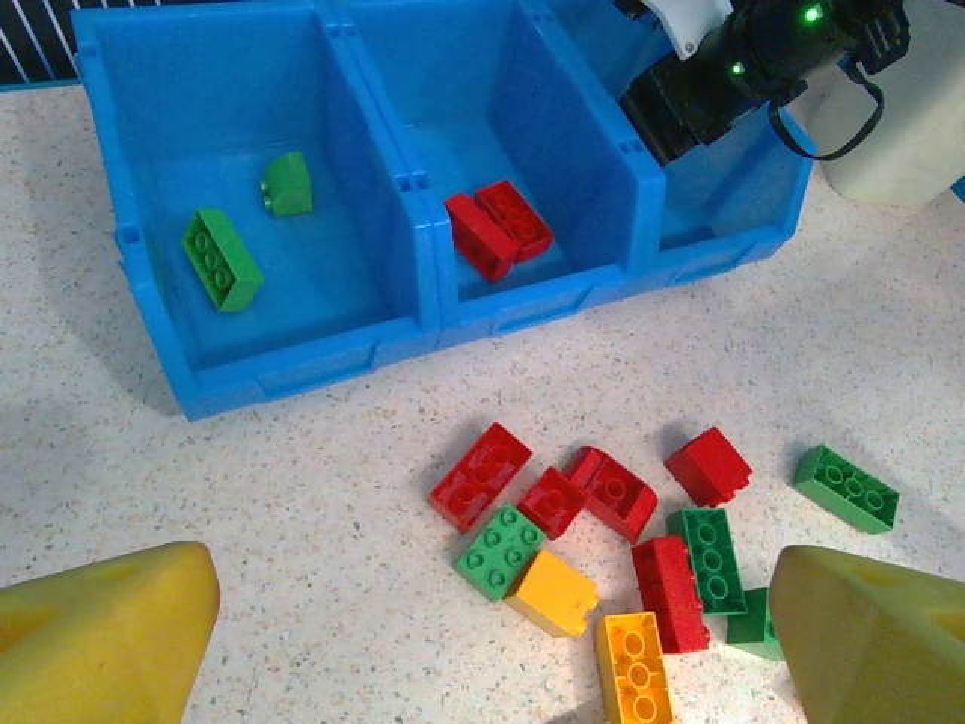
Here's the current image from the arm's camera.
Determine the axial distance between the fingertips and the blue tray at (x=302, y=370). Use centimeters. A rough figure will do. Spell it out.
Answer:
Twenty-three centimetres.
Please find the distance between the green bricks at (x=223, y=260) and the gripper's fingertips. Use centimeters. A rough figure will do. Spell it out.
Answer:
Thirty-five centimetres.
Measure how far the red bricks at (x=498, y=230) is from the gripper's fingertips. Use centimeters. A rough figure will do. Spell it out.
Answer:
Thirty-six centimetres.
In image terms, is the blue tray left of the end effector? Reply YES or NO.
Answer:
YES.
